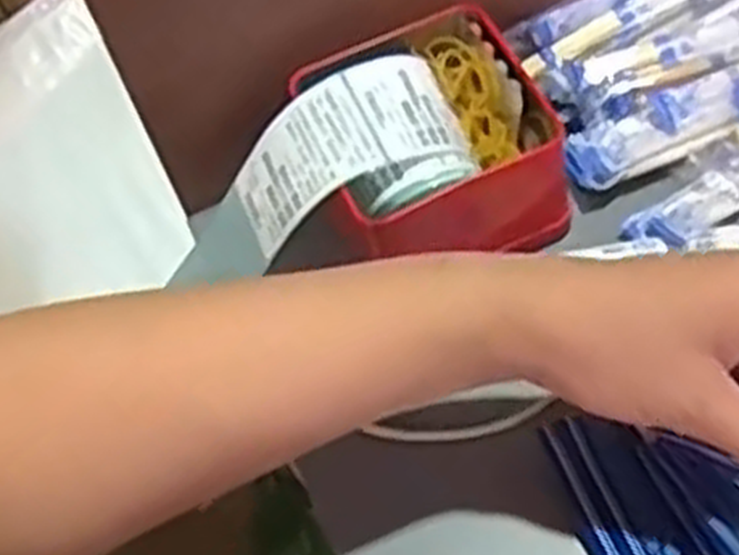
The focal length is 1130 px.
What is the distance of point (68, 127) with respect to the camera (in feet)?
2.874

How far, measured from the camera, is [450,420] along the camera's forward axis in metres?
0.459

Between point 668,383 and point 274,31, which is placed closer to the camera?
point 668,383

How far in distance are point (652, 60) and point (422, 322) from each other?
225mm

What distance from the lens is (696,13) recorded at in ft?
1.718

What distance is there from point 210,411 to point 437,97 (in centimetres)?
19.7

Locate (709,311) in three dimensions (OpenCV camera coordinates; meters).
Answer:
(0.108, 0.011, 0.351)

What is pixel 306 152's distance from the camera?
474mm

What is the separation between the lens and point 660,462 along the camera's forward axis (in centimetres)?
41.9

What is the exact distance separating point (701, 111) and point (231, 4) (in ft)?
0.693

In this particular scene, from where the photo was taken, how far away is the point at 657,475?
419mm

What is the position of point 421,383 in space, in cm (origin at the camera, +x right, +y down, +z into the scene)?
(1.7, 3.4, 36.3)

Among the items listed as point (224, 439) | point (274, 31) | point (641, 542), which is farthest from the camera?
point (274, 31)

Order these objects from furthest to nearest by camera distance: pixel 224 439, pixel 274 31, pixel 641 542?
pixel 274 31, pixel 641 542, pixel 224 439

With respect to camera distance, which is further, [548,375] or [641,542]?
[641,542]

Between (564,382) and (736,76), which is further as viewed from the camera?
(736,76)

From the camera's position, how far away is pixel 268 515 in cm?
77.4

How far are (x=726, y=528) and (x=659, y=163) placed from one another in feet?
0.585

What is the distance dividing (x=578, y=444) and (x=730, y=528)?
2.66 inches

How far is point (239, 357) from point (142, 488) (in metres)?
0.049

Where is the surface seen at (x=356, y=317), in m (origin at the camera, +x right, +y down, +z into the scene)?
(-0.004, 0.013, 0.355)

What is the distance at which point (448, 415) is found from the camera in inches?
18.12

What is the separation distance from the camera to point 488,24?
505mm
